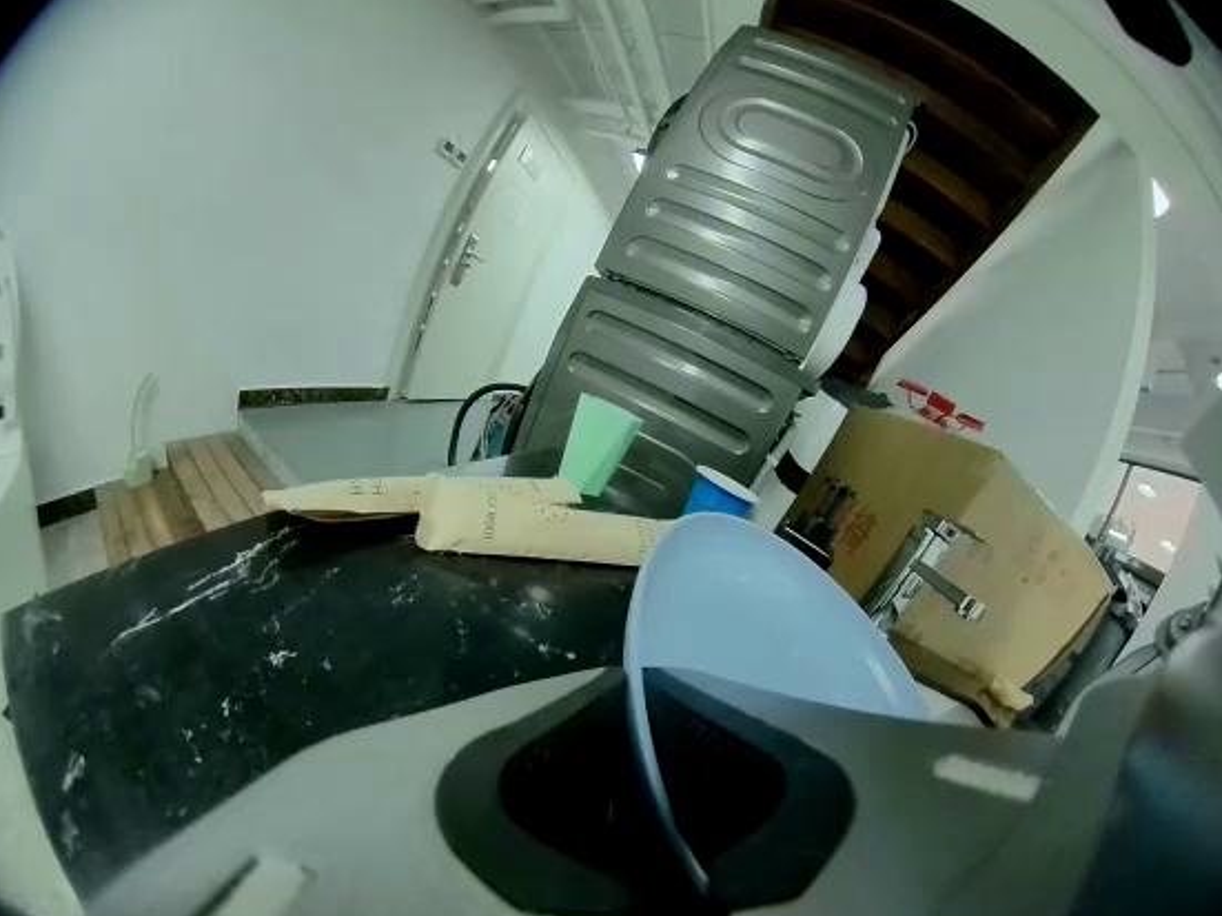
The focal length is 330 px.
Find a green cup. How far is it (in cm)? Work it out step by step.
Pixel: (602, 449)
Edge pixels: (569, 436), (619, 461)
Apparent size = sqrt((619 - 569)**2 + (461 - 436)**2) = 56 px
True size ~ 5.5 cm
Depth = focal length * true size / apparent size = 330 * 5.5 / 56 = 32.4 cm
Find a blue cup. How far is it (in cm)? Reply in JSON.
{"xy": [719, 491], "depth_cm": 31.7}
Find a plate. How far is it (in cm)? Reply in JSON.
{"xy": [766, 613], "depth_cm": 19.2}
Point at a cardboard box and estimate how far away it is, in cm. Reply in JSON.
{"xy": [932, 500], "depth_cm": 39.8}
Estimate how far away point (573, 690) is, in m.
0.088
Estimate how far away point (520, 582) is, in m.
0.179
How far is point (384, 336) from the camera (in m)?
1.528
